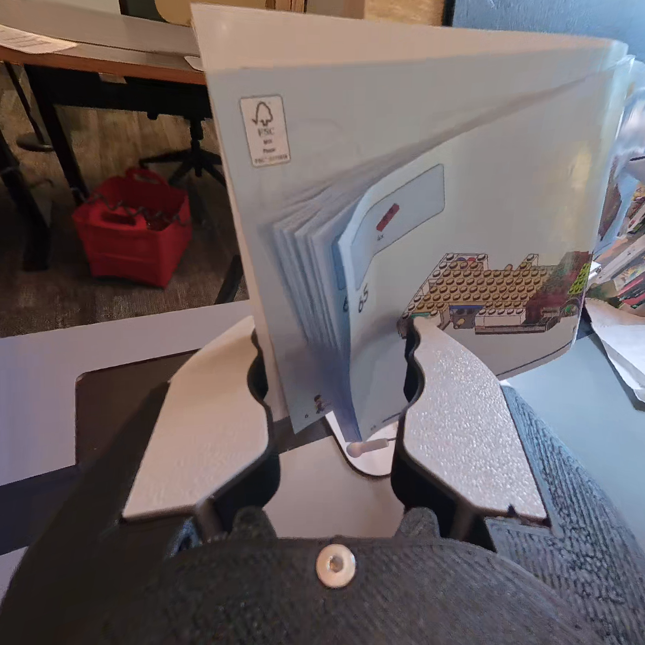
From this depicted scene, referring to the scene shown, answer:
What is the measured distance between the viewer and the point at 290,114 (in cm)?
7.9

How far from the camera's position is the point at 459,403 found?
0.082 metres

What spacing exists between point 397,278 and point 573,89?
0.093 metres

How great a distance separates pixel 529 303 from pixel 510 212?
48mm

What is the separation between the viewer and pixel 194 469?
0.220 feet

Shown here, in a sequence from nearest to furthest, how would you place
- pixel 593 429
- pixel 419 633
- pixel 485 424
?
pixel 419 633
pixel 485 424
pixel 593 429

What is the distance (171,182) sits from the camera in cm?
189.1

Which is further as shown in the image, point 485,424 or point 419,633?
point 485,424

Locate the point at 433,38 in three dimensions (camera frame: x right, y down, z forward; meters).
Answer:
(0.029, -0.072, 0.087)

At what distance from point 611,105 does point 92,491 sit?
0.212m

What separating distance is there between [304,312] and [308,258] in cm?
1.7

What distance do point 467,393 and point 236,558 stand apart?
2.60 inches

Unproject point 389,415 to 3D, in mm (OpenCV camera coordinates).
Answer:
(32, 44, 148)

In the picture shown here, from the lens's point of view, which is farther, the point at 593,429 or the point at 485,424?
the point at 593,429

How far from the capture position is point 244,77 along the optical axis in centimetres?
7.3

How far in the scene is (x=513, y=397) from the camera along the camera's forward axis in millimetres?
84

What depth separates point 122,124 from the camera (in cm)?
261.9

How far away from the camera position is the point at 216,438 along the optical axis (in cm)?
7.4

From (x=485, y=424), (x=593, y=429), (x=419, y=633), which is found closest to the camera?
(x=419, y=633)

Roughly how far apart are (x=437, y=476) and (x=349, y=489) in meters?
0.232

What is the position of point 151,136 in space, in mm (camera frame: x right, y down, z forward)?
(-1244, -1354, 2571)

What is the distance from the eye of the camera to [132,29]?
1337 mm
